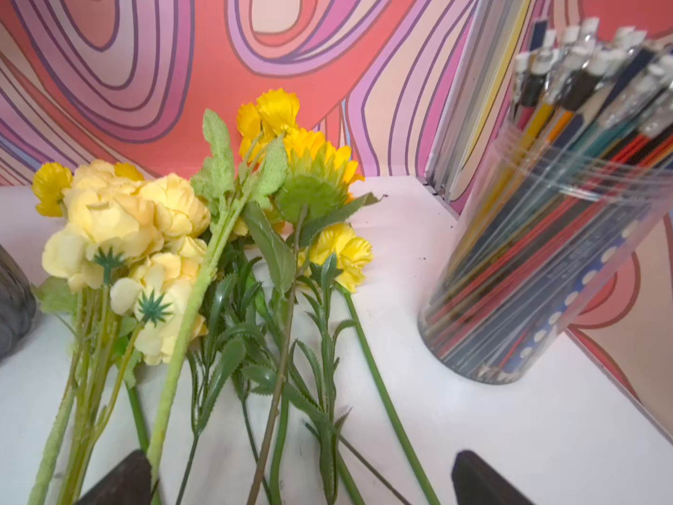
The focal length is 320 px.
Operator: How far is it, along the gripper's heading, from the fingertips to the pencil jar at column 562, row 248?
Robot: roughly 3.6 inches
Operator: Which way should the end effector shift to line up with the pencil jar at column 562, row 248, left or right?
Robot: right
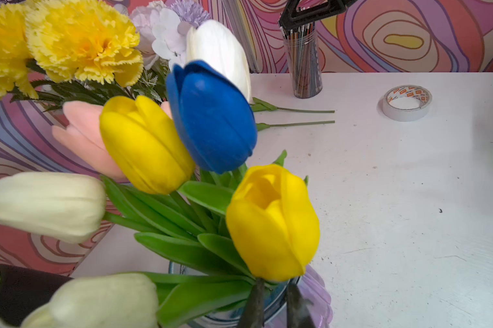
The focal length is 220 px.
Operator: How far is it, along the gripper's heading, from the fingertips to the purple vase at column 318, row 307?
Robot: roughly 3.3 inches
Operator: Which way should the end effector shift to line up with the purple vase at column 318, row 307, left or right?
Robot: right
